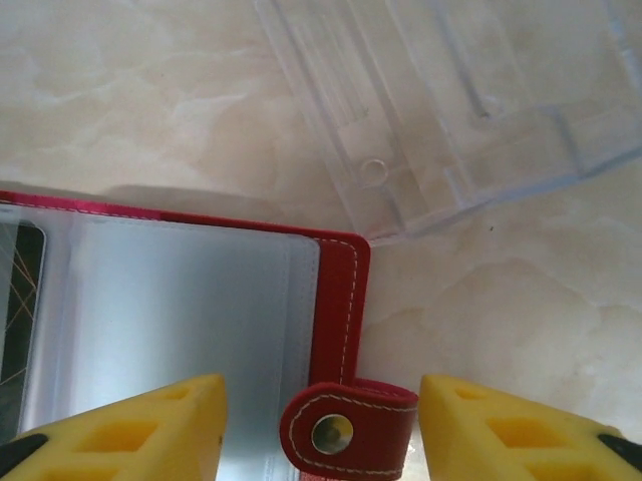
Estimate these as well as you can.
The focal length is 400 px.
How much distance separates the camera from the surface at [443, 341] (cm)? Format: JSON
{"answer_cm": 11.4}
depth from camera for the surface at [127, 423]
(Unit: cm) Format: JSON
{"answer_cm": 7.1}
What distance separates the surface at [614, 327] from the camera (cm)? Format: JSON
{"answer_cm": 11.4}
